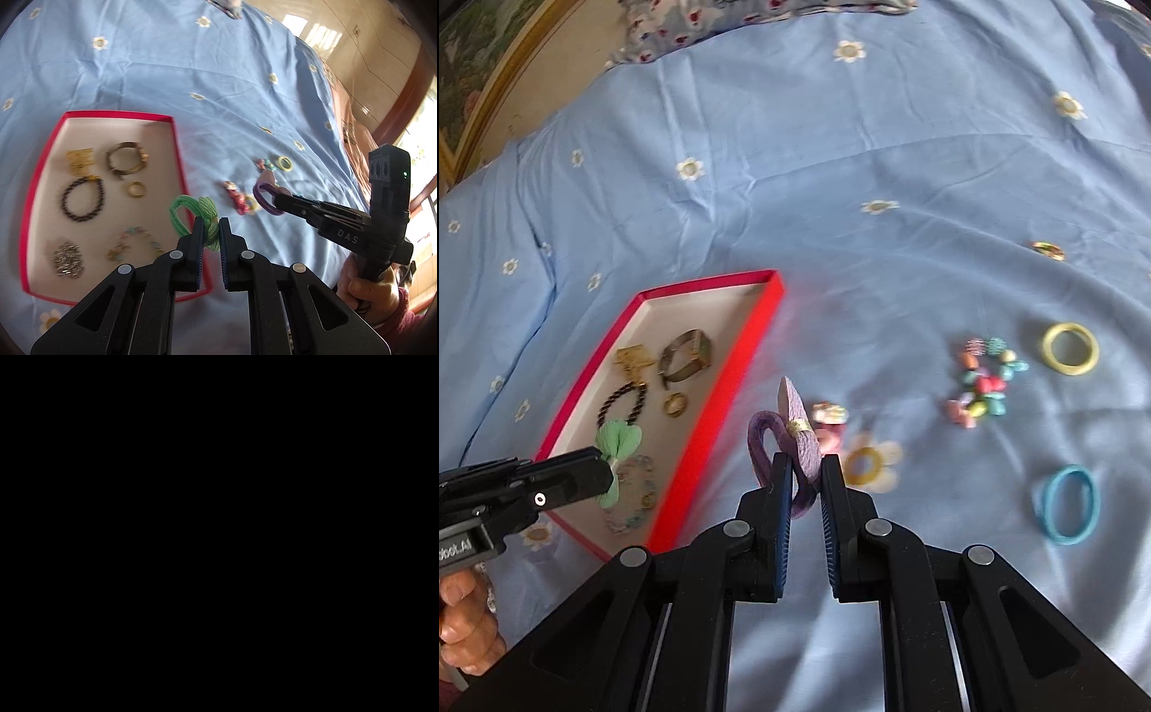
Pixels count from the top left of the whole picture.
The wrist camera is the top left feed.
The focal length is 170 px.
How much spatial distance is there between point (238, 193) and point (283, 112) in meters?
0.47

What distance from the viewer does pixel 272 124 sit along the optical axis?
0.48 m

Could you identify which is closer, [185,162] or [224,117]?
[185,162]

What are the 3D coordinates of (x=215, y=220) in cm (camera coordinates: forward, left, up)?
(12.1, -0.4, -3.0)

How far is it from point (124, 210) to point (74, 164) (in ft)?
0.32

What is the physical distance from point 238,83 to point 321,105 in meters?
0.41

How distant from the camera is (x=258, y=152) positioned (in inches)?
13.74

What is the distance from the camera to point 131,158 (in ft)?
0.76

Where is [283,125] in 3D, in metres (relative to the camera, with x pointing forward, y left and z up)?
(0.520, -0.248, 0.187)

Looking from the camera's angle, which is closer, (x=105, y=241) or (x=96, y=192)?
(x=105, y=241)

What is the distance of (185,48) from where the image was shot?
38.7cm

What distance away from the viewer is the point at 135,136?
25.9 centimetres

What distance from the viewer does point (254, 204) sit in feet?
0.86

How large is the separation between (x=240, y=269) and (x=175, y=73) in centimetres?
48.8

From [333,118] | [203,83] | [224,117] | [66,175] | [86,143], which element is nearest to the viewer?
[66,175]

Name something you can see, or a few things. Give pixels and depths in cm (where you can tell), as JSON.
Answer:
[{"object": "dark bead bracelet", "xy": [82, 201]}, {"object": "green tie", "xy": [191, 216]}, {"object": "silver chain", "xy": [68, 260]}, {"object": "red tray", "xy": [159, 182], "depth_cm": 22.7}, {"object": "pastel bead bracelet", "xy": [137, 243]}, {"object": "bangle", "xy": [127, 161]}]

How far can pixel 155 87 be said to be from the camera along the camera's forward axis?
1.195 feet

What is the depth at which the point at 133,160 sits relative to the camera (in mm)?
231
